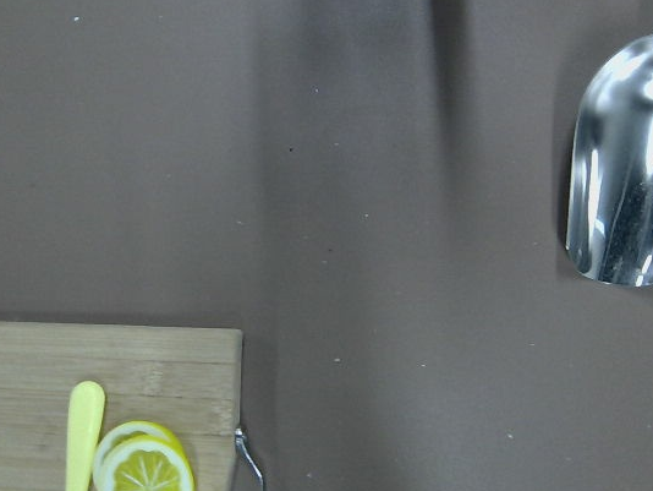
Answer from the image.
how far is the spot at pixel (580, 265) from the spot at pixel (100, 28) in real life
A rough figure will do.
0.36 m
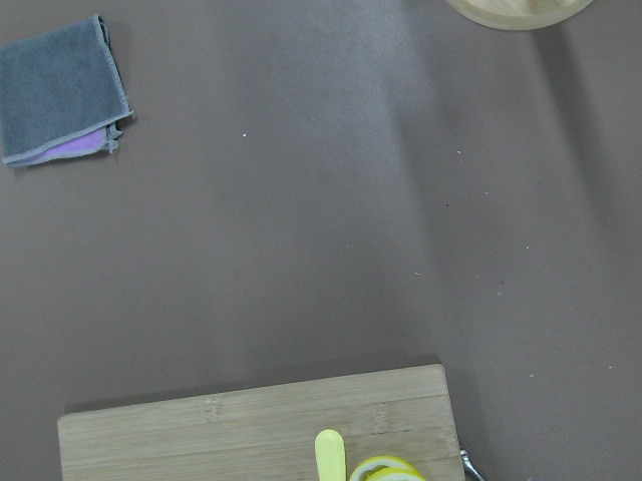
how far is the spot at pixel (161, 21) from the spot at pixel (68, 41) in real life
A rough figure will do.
0.09 m
